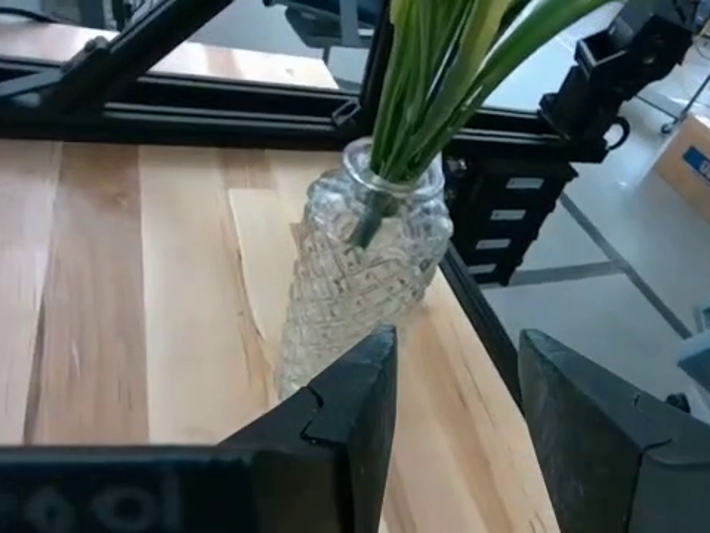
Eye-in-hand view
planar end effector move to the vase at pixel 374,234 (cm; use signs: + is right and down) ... (-2.6, -1.2)
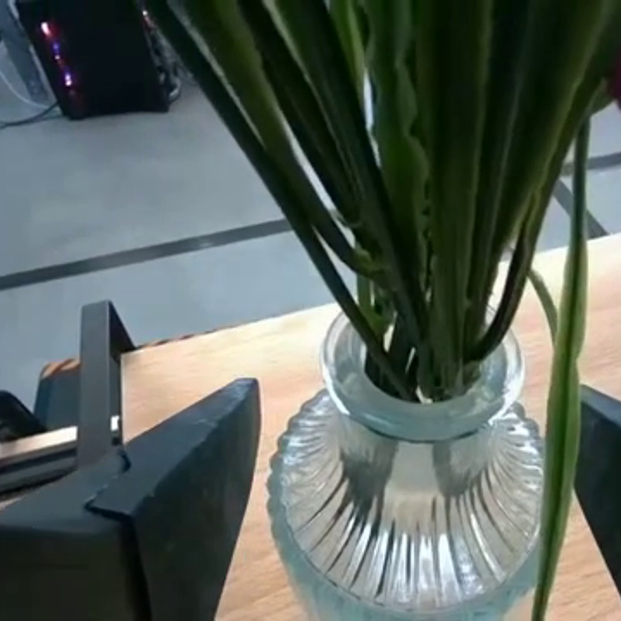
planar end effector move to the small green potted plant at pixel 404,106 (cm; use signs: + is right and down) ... (-0.6, -5.6)
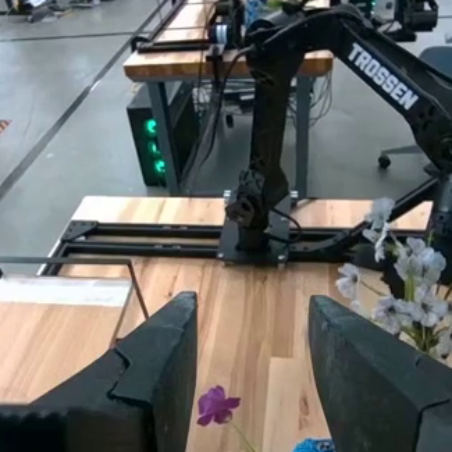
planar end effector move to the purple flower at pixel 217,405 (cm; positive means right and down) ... (-1.2, 18.7)
